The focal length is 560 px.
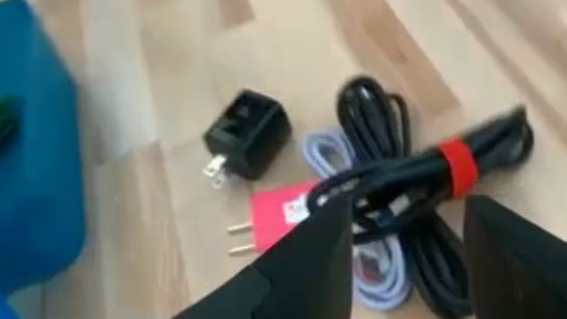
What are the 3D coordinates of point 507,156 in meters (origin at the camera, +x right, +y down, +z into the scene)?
(0.110, -0.002, 0.263)

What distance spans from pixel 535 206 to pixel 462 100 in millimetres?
80

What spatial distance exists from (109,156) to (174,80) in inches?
2.74

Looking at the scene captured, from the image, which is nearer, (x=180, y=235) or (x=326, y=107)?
(x=180, y=235)

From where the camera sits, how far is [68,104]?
393 millimetres

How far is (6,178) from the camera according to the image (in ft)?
1.282

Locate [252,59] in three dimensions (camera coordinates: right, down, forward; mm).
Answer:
(-21, -70, 395)

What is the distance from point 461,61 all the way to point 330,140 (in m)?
0.101

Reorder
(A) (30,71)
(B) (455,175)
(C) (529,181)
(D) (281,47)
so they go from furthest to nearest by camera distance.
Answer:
(D) (281,47) > (A) (30,71) > (C) (529,181) > (B) (455,175)

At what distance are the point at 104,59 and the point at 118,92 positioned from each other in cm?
4.4

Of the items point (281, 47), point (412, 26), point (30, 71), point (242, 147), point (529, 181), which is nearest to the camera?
point (529, 181)

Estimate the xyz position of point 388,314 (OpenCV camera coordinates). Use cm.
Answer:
(4.9, 7.2, 25.9)

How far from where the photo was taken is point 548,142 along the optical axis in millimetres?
286

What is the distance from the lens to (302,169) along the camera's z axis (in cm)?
32.5

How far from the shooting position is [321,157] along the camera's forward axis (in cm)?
30.1

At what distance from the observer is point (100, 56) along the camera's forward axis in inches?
17.58

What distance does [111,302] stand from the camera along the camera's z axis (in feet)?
1.020

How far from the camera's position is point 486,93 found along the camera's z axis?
317 mm

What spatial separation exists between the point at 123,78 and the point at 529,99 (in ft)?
0.927

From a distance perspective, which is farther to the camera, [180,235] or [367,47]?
[367,47]

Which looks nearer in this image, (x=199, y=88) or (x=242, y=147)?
(x=242, y=147)

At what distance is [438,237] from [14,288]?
0.744 ft

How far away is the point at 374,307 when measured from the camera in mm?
260
